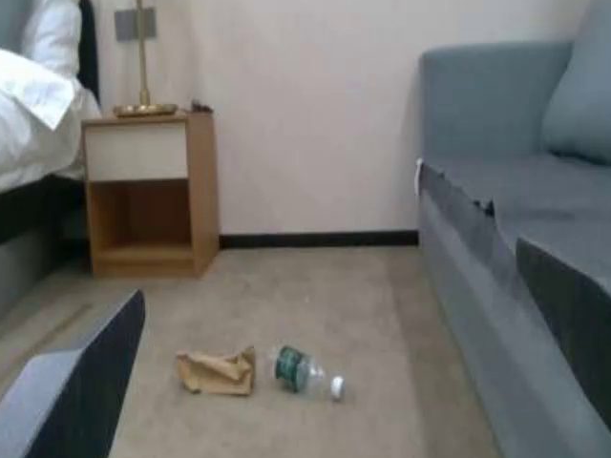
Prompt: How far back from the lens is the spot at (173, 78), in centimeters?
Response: Its depth is about 185.2 centimeters.

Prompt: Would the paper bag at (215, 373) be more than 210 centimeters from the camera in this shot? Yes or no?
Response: No.

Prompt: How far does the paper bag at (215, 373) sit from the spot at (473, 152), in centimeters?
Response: My estimate is 106.6 centimeters.

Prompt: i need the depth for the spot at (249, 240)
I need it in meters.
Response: It's roughly 1.924 meters from the lens.

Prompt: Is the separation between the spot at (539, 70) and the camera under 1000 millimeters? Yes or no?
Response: No.

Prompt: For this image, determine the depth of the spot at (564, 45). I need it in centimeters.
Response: The depth is 152.3 centimeters.

